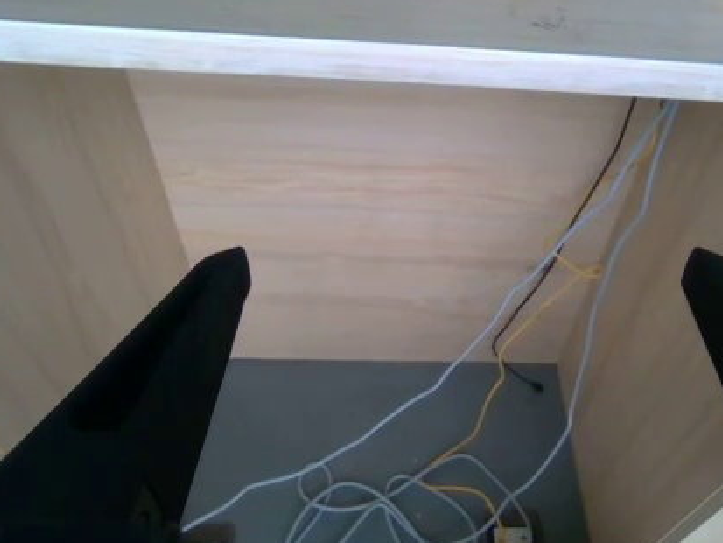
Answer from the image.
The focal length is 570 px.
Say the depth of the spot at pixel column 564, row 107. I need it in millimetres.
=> Roughly 843 millimetres
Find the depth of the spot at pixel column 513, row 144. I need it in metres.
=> Roughly 0.894 metres
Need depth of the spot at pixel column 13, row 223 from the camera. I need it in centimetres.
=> Roughly 61.0 centimetres
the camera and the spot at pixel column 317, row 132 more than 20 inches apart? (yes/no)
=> Yes
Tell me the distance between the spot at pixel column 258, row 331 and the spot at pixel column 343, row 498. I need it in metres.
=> Roughly 0.384 metres
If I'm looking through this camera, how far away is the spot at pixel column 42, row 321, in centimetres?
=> Roughly 64.9 centimetres
